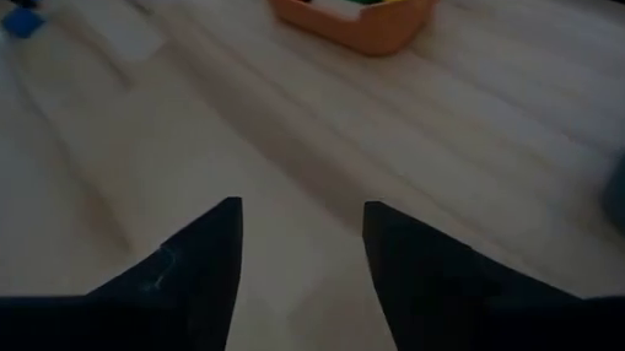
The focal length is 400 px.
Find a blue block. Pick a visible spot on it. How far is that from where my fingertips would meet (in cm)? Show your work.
Where the fingertips would meet: pixel (309, 215), depth ≈ 10.9 cm
Blue block: pixel (22, 21), depth ≈ 45.3 cm
Ahead = object depth - fingertip depth = 45.3 - 10.9 = 34.4 cm
Right of the fingertips ≈ -29.5 cm
Down from the fingertips ≈ -16.2 cm
Straight-line distance = √(ahead² + right² + down²) = √(34.4² + (-29.5)² + (-16.2)²) = 48.1 cm
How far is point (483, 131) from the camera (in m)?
0.266
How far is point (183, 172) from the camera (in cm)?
30.1
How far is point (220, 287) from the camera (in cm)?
8.0
